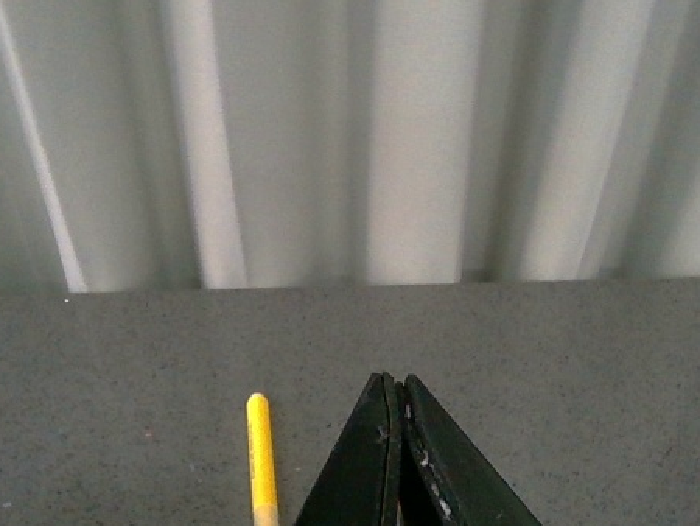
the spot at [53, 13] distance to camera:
44.9 cm
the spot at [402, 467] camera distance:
8.6 cm
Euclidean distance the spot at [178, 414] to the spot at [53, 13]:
31.4 cm
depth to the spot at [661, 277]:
66.6 cm
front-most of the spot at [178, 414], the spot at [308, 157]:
The spot at [178, 414]
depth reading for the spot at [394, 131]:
53.2 cm
